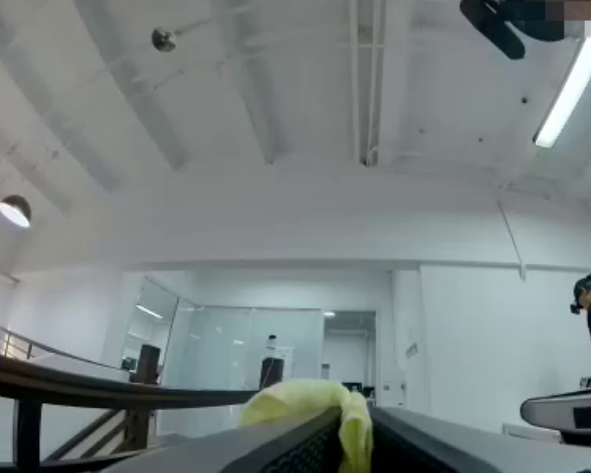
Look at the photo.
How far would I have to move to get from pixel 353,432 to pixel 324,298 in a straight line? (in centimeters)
Roughly 421.5 centimeters
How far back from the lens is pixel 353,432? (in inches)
Roughly 2.9 inches
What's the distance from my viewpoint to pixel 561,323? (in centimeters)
Roughly 126.3 centimeters
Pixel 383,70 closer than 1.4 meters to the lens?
No
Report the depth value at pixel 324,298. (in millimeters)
Roughly 4138 millimeters
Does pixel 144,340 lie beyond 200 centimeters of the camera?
Yes
